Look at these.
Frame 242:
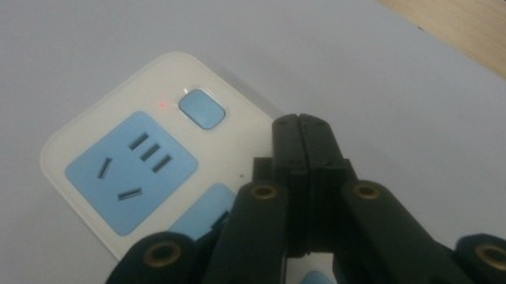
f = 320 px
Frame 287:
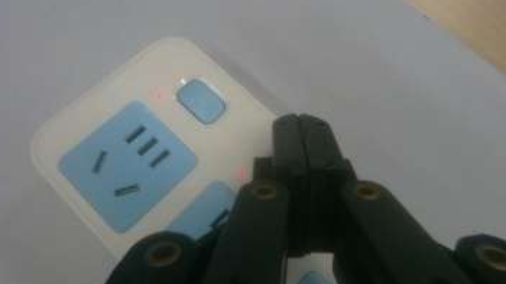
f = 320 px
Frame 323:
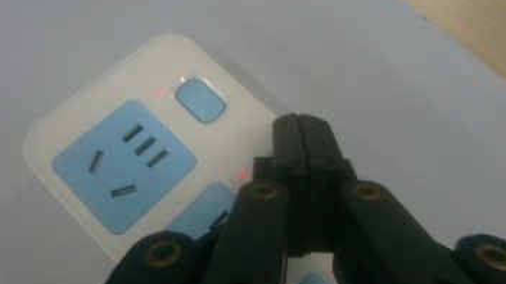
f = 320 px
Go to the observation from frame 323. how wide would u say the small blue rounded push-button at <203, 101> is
Looks like 0.012m.
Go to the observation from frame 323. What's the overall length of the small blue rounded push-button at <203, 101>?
Roughly 0.019m at its longest.
